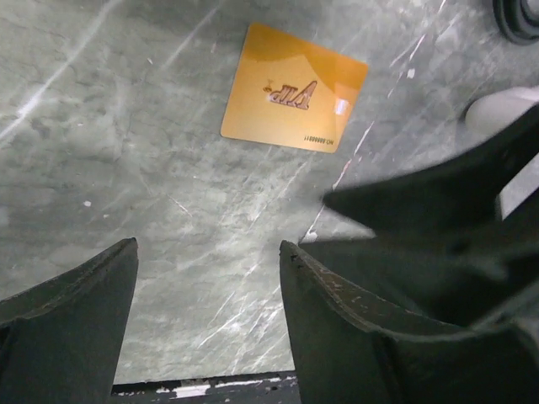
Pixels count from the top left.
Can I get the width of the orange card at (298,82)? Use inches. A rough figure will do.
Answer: 2
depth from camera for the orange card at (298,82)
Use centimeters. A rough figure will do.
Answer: 19
